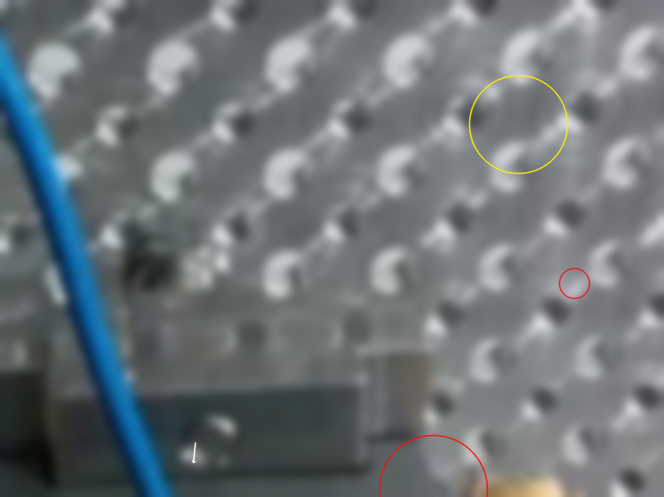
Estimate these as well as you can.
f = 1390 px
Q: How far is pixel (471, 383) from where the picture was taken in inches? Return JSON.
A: {"estimate_in": 11.0}
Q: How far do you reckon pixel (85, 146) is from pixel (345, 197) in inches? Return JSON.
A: {"estimate_in": 1.9}
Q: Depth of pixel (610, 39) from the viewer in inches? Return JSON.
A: {"estimate_in": 10.0}
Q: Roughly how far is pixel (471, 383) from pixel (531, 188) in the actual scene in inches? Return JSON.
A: {"estimate_in": 1.7}
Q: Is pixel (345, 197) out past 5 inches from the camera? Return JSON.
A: {"estimate": true}
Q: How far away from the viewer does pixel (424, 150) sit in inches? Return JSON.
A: {"estimate_in": 10.1}
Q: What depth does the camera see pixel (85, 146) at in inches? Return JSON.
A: {"estimate_in": 9.7}
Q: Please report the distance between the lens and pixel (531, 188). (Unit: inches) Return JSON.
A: {"estimate_in": 10.4}
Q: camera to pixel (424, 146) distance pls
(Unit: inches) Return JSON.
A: {"estimate_in": 10.1}
